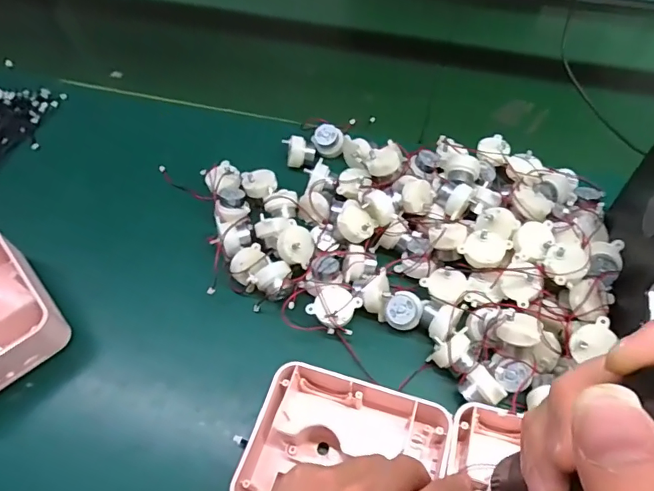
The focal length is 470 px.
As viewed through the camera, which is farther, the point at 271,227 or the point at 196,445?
the point at 271,227

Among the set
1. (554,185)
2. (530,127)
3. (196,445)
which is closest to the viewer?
(196,445)

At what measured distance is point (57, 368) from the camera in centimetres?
40.8

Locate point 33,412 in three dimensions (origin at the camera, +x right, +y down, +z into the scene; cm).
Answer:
(-24.1, 13.8, 40.3)

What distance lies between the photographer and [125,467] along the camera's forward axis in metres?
0.362

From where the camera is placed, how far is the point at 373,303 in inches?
15.06

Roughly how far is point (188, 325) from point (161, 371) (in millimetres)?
45

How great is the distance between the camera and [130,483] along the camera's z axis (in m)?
0.355

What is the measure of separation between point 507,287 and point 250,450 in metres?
0.226

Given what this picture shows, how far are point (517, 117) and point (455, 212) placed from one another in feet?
0.737

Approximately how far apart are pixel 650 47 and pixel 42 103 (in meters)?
1.215

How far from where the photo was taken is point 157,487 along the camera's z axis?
0.346 m

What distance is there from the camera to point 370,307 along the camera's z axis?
0.385m

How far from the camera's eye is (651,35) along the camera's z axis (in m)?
1.019

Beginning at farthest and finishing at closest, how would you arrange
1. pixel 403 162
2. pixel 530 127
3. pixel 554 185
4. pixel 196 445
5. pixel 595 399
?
pixel 530 127
pixel 403 162
pixel 554 185
pixel 196 445
pixel 595 399

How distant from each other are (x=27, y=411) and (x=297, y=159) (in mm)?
322

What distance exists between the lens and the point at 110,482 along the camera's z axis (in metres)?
0.361

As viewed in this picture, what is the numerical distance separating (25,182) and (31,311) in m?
0.194

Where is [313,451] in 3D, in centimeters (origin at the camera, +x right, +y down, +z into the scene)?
(-0.9, 14.9, 33.9)

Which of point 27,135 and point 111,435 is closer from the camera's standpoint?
point 111,435

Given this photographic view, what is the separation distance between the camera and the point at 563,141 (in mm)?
532

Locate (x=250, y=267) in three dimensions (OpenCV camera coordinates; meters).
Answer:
(-0.065, 0.019, 0.406)

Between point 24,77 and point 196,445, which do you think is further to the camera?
point 24,77
